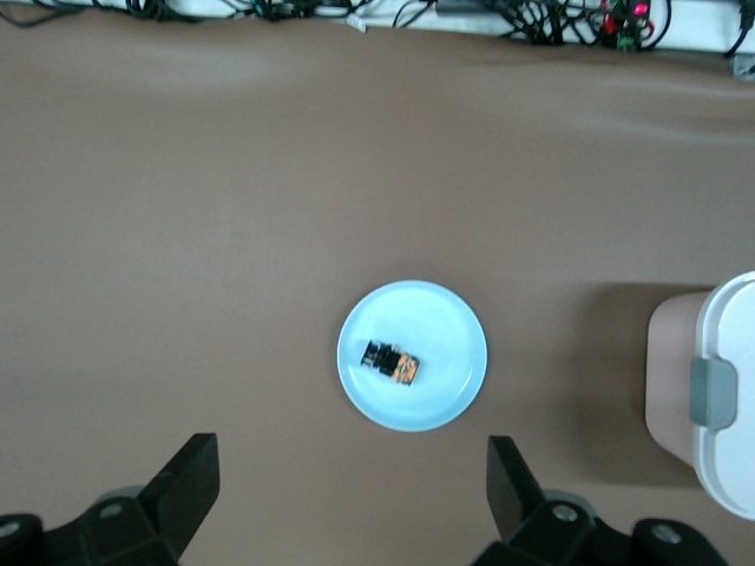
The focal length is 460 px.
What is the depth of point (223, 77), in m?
0.595
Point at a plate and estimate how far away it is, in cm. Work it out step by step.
Location: (444, 388)
Edges: (358, 302), (465, 409)
Apparent size = √((465 - 358)² + (409 - 302)²) = 151 px
Real size ≈ 18.8 cm
Depth = focal length × real size / apparent size = 460 × 18.8 / 151 = 57.3 cm
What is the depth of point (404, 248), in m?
0.588
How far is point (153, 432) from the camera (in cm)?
58.4
